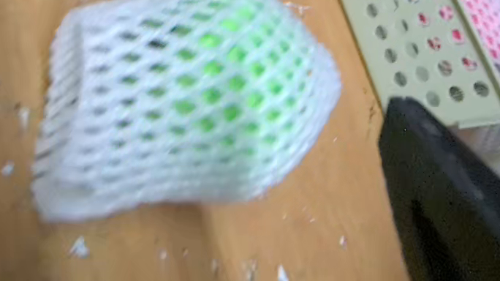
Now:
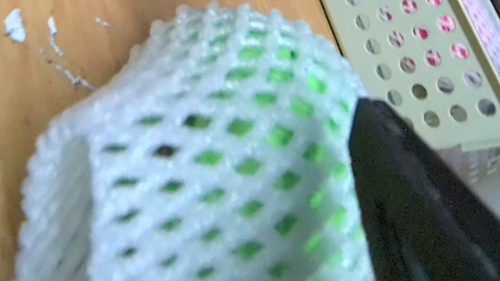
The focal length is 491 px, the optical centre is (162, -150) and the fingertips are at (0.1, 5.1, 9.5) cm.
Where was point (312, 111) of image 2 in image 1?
[239, 28]
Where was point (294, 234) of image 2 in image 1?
[219, 104]
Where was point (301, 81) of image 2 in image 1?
[234, 10]
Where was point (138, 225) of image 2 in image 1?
[106, 75]
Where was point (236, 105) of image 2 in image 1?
[180, 18]
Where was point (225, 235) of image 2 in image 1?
[164, 93]
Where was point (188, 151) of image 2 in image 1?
[141, 39]
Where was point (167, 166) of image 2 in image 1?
[128, 47]
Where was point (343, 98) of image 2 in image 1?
[267, 24]
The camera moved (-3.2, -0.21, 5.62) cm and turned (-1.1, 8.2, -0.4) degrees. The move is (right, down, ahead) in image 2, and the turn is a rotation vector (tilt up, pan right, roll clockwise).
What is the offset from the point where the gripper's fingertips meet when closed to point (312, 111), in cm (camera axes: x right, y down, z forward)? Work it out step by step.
Match in image 1: (239, 28)
Lens distortion: small
Corrected for the turn = (239, 28) rotated by (1.1, -8.2, 0.4) degrees = (167, 16)
Disparity in x = 167 - 312 = -145 px
Pixels from centre = 167 - 162 = 5 px
Depth = (focal length * move right - pixels from centre * move ahead) / disparity = (491 * (-3.2) - 5 * 5.62) / (-145) = (-1571.2 - 28.1) / (-145) = -1599.3 / (-145) = 11.0 cm
Right of the camera ≈ 3.4 cm
Down from the camera ≈ 5.5 cm
From the fingertips = (right, down, depth) - fingertips = (3.4, 5.5, 11.0) - (0.1, 5.1, 9.5) = (3.3, 0.4, 1.5) cm
Between the fingers? maybe
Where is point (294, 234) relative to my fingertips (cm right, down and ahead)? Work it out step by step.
Match in image 1: (219, 104)
Lens distortion: small
Corrected for the turn = (219, 104) rotated by (1.1, -8.2, 0.4) degrees = (147, 91)
Disparity in x = 147 - 294 = -147 px
Pixels from centre = 147 - 162 = -15 px
Depth = (focal length * move right - pixels from centre * move ahead) / disparity = (491 * (-3.2) - (-15) * 5.62) / (-147) = (-1571.2 - (-84.3)) / (-147) = -1486.9 / (-147) = 10.1 cm
Right of the camera ≈ 2.7 cm
Down from the camera ≈ 7.4 cm
From the fingertips = (right, down, depth) - fingertips = (2.7, 7.4, 10.1) - (0.1, 5.1, 9.5) = (2.6, 2.3, 0.6) cm
Between the fingers? no
